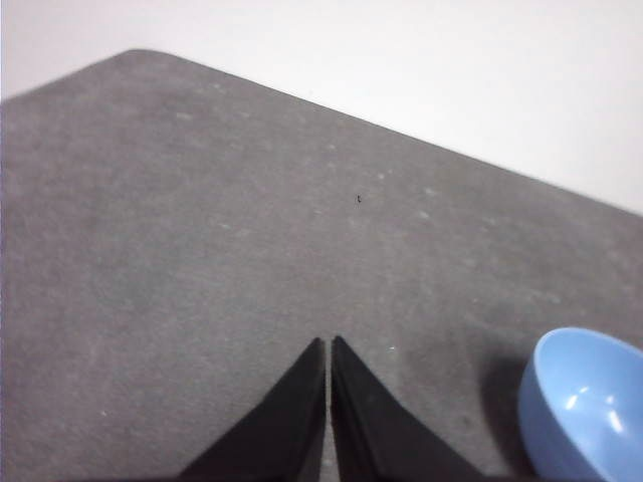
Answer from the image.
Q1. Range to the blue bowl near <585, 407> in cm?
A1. About 30.2 centimeters.

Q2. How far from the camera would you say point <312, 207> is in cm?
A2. About 43.5 centimeters.

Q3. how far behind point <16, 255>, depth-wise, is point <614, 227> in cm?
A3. About 40.3 centimeters.

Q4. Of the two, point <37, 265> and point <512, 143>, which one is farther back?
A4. Point <512, 143>.

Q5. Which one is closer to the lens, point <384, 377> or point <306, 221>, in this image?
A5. Point <384, 377>.

